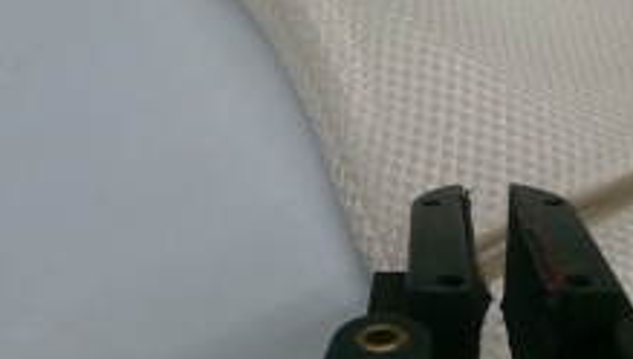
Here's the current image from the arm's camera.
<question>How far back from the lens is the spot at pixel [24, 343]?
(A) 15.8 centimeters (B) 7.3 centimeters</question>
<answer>A</answer>
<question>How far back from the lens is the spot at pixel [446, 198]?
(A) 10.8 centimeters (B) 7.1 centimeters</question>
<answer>A</answer>
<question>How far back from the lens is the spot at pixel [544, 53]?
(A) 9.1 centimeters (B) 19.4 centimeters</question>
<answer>B</answer>
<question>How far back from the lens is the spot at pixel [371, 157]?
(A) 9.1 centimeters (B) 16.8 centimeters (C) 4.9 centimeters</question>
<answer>B</answer>
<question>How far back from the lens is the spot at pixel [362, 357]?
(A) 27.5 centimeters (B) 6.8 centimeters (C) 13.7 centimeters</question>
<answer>B</answer>
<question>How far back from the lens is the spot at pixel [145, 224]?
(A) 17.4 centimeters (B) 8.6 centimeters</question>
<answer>A</answer>
